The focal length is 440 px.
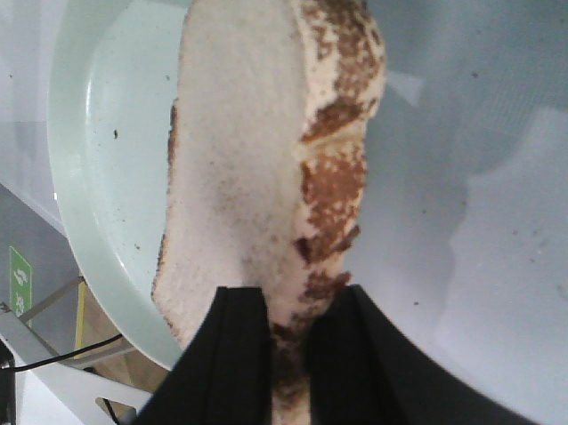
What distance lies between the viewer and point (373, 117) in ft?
0.477

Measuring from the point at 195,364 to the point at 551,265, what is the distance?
99 millimetres

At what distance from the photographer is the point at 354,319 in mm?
95

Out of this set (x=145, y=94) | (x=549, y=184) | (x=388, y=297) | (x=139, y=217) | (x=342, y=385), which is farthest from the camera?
(x=139, y=217)

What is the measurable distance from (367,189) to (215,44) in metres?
0.068

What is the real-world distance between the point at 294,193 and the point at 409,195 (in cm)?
6.5

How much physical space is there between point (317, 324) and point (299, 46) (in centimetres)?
5.8

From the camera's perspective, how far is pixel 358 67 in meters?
0.082

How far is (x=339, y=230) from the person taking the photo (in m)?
0.088

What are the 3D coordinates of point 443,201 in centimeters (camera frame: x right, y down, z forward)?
(4.9, -0.3, 13.7)

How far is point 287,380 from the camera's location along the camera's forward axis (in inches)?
3.94

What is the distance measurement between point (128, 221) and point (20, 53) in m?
0.157

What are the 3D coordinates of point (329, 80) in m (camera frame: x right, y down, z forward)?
(0.008, -0.025, 0.081)

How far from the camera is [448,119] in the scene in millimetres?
131

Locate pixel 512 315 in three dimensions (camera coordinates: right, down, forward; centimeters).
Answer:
(6.7, 3.0, 13.1)

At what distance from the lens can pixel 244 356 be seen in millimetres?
83

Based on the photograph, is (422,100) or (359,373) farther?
(422,100)

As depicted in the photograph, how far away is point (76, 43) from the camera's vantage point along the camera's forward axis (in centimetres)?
22.0

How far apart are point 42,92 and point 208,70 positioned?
0.209 metres

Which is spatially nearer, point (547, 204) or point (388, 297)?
point (547, 204)

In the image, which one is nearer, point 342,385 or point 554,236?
point 342,385

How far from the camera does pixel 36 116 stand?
298 mm

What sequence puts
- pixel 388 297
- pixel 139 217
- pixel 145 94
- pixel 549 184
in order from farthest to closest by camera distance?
pixel 139 217
pixel 145 94
pixel 388 297
pixel 549 184
